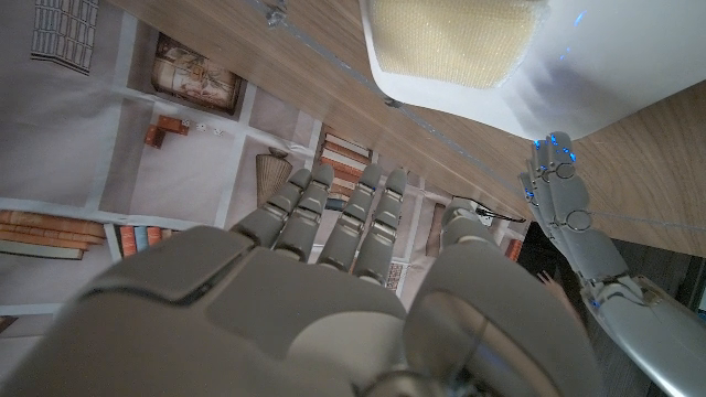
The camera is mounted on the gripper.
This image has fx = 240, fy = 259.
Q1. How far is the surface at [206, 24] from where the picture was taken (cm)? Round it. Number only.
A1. 33

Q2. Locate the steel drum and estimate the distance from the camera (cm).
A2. Not in frame.

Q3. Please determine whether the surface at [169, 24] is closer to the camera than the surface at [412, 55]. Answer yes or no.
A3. No.

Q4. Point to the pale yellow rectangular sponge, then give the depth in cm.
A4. [452, 39], 17 centimeters

